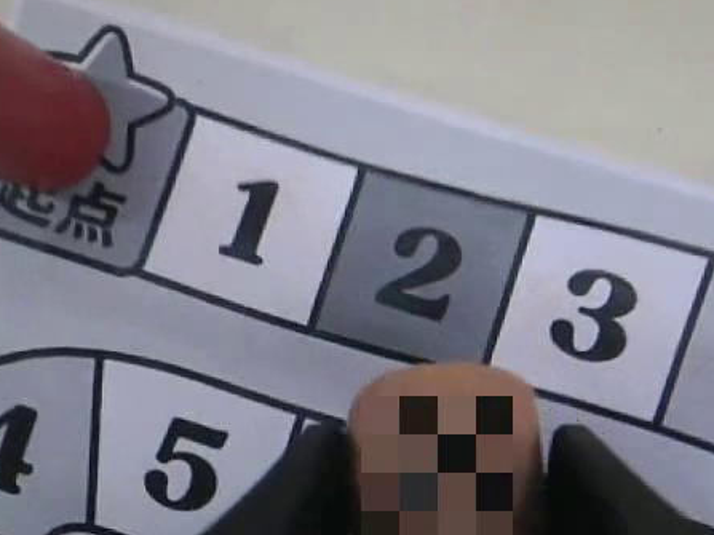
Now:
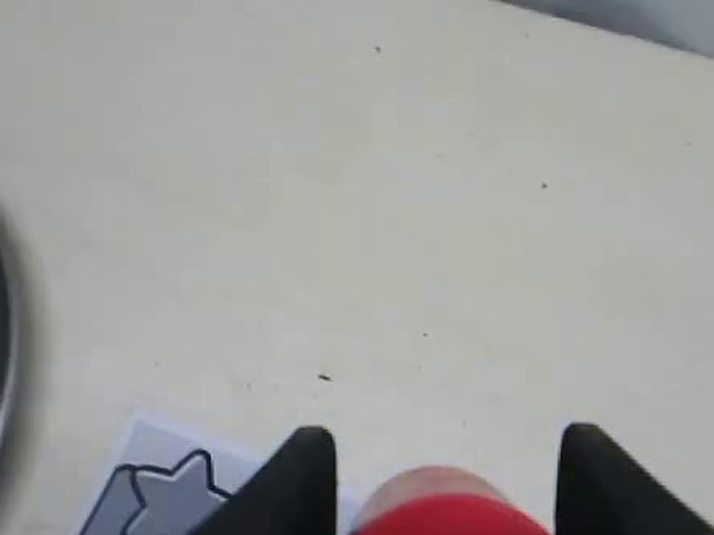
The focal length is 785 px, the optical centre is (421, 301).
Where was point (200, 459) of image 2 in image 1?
[112, 38]
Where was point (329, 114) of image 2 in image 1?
out of view
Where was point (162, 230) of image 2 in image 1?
out of view
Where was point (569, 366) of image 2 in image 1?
out of view
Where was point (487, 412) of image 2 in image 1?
out of view
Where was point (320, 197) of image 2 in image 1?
out of view
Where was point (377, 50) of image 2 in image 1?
out of view
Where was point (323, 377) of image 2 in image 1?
out of view
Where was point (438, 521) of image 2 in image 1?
moved
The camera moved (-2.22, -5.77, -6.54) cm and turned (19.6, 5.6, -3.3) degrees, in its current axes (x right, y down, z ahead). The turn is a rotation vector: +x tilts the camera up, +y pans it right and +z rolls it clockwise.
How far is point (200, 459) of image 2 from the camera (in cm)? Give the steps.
Match in image 1: (112, 38)
Lens distortion: small
Without the rotation = (112, 38) rotated by (-19.6, -5.6, 3.3) degrees = (48, 292)
Shift in y = 292 − 459 = -167 px
Pixels from centre = 292 − 301 = -9 px
Depth = (focal length × move down − pixels from centre × move ahead) / shift = (785 × (-5.77) − (-9) × (-6.54)) / (-167) = (-4529.45 − 58.86) / (-167) = -4588.31 / (-167) = 27.5 cm
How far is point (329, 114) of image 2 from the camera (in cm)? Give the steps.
Match in image 1: out of view, so can't triangulate
Depth ≈ 33.9 cm
